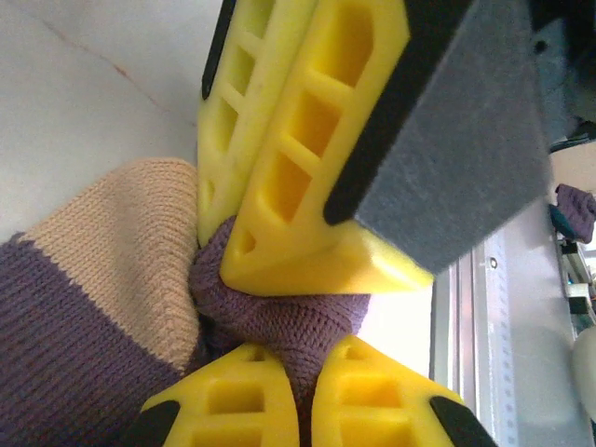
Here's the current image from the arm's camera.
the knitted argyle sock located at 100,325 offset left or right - left by 0.045 m
